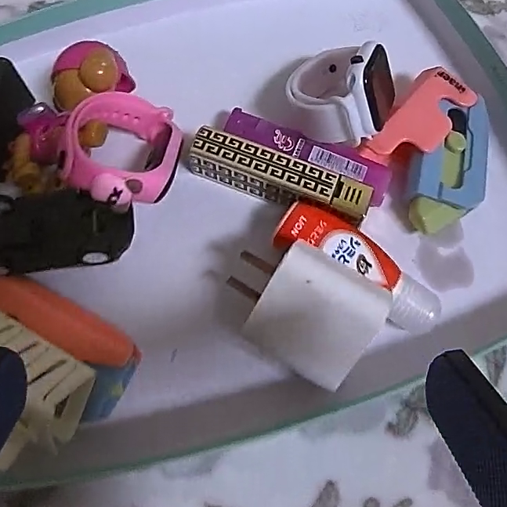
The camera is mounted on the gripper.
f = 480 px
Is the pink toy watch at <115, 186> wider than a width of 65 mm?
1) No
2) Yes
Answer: 1)
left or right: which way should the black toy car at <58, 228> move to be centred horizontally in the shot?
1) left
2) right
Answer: 2)
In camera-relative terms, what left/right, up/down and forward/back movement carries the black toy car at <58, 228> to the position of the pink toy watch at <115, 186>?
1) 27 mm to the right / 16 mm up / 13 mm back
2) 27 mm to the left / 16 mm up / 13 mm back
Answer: 1)
